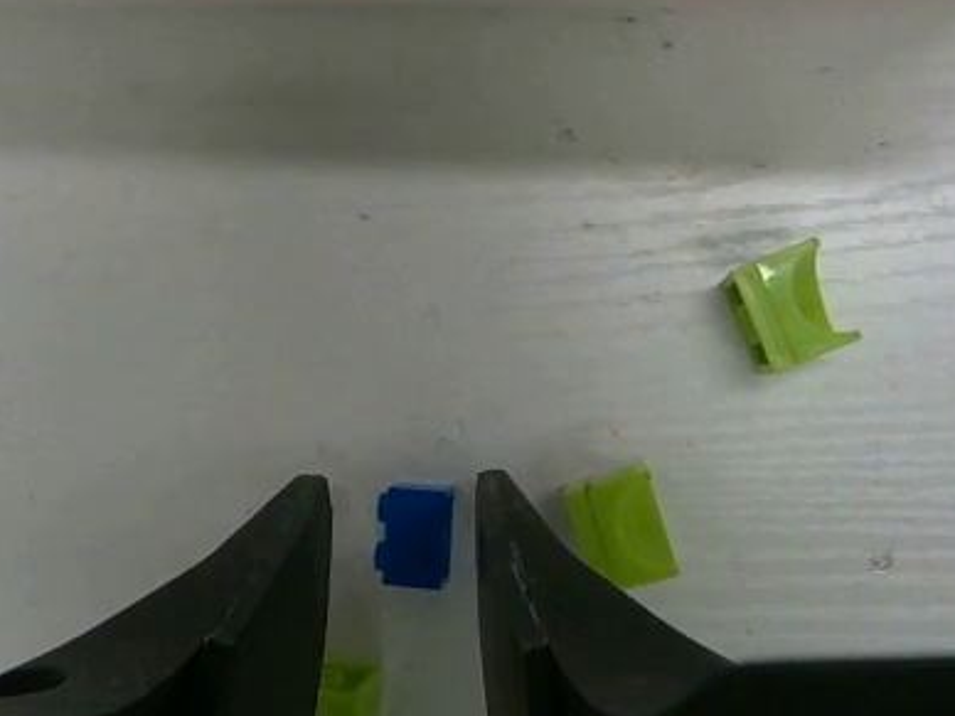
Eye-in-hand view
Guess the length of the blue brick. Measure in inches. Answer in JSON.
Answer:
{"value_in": 0.7}
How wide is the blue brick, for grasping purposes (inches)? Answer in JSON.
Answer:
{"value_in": 0.5}
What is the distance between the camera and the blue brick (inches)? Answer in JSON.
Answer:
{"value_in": 6.3}
